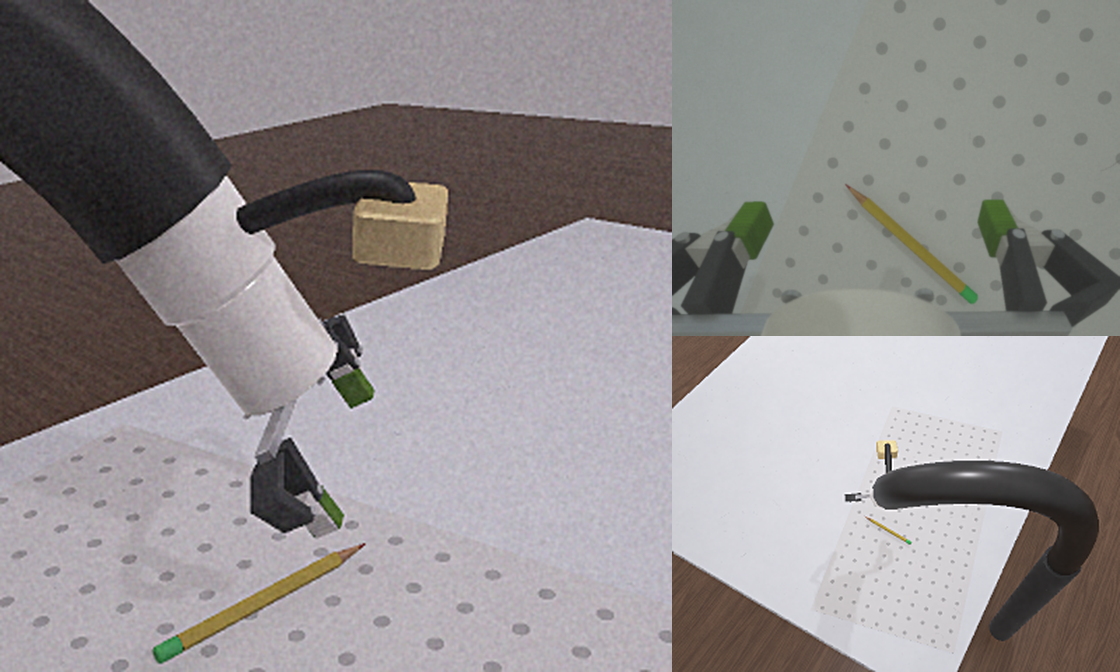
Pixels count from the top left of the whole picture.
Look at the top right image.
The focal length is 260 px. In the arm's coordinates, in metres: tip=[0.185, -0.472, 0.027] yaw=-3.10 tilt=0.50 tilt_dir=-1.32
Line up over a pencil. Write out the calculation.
Pencil: pixel (915, 247)
Going straight down, the gripper lands at: (895, 181)
Gap right in the picture: about 0.017 m
Gap up in the picture: about -0.051 m
Picture right, in the arm's axes = (cos(yaw), sin(yaw)) = (cos(-3.10), sin(-3.10)) = (-0.999, -0.042)
Picture up, in the arm's axes = (-sin(yaw), cos(yaw)) = (0.042, -0.999)
Move = gap right * picture right + gap up * picture up = 0.017 * (-0.999, -0.042) + (-0.051) * (0.042, -0.999) = (-0.019, 0.050) m
Goal = tip + move = (0.185, -0.472) + (-0.019, 0.050) = (0.166, -0.422) m
Distance to move = sqrt((-0.019)^2 + 0.050^2) = 0.053 m
Lined up to begin with (within 0.02 m)? 0.053 >= 0.02, so no
